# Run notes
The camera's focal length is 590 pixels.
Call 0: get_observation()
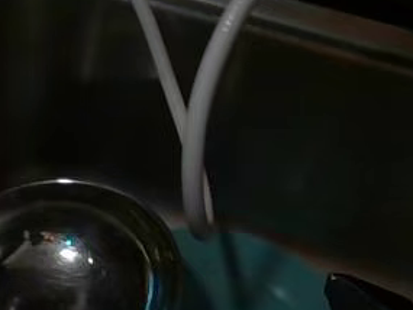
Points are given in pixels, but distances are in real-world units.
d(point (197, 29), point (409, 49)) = 14.5 cm
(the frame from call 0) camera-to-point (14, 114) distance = 43.6 cm
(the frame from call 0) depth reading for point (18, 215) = 40.8 cm
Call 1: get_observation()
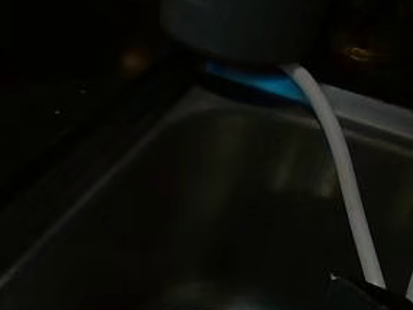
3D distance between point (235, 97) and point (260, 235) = 10.8 cm
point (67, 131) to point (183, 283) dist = 21.2 cm
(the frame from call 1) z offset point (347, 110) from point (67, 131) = 13.2 cm
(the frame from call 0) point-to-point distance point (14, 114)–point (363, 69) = 25.3 cm
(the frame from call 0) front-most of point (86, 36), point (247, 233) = Point (86, 36)
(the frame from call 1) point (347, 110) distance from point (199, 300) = 18.7 cm
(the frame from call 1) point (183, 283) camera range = 46.9 cm
